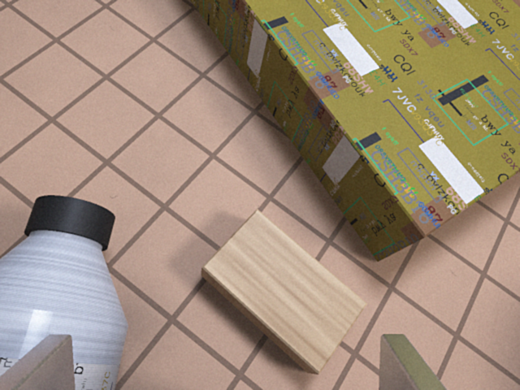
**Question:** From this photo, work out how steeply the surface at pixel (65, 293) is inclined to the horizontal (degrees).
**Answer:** 42°

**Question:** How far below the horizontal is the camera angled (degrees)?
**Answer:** 65°

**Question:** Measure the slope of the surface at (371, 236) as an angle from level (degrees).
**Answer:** 90°

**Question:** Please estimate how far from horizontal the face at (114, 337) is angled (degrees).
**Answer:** 72°

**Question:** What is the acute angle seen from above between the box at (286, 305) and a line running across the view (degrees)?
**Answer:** 40°

